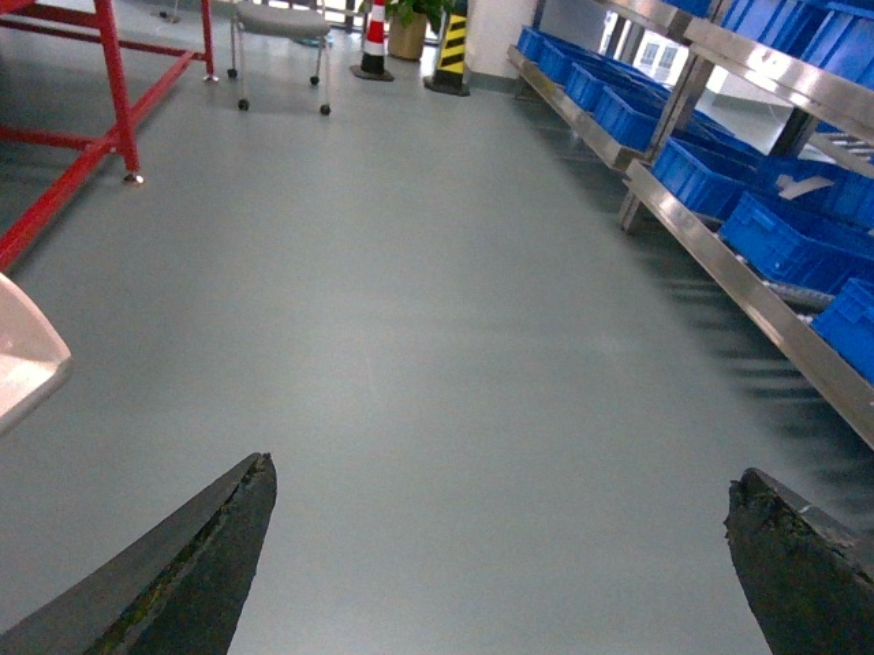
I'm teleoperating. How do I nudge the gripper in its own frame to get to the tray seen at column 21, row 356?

In the end effector's own frame, reaching the tray seen at column 21, row 356 takes a move of 6.6 inches left, 1.5 inches down and 3.7 inches forward.

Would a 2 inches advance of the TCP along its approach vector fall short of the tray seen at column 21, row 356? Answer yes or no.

Yes

